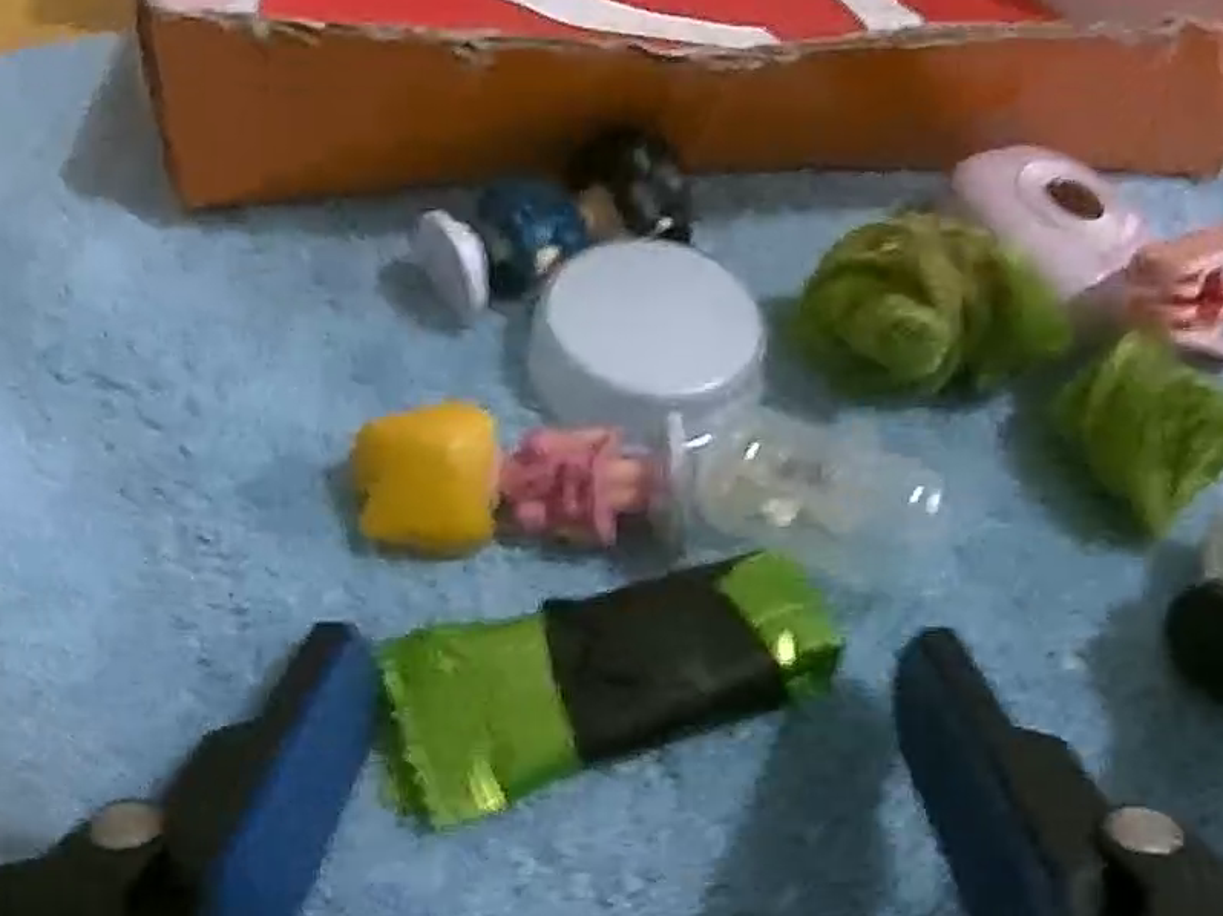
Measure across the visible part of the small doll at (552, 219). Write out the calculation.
Physical size ≈ 5.2 cm
Opposite edges: (420, 266), (685, 173)
Size in pixels = √((685 - 420)² + (266 - 173)²) = 281 px
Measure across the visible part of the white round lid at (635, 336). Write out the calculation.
Physical size ≈ 3.8 cm
Opposite edges: (535, 316), (763, 363)
Size in pixels = √((763 - 535)² + (363 - 316)²) = 233 px
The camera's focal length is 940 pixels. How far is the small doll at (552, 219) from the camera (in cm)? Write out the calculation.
Depth = focal length × physical size / size in pixels = 940 × 5.2 / 281 = 17.4 cm
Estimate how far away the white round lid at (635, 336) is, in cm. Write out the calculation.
Depth = focal length × physical size / size in pixels = 940 × 3.8 / 233 = 15.3 cm
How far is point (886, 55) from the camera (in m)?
0.164
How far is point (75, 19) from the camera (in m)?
0.230
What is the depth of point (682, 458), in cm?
13.1
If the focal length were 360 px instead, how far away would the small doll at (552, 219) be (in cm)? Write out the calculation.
Depth = focal length × physical size / size in pixels = 360 × 5.2 / 281 = 6.7 cm
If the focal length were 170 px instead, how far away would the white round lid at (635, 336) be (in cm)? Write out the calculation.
Depth = focal length × physical size / size in pixels = 170 × 3.8 / 233 = 2.8 cm
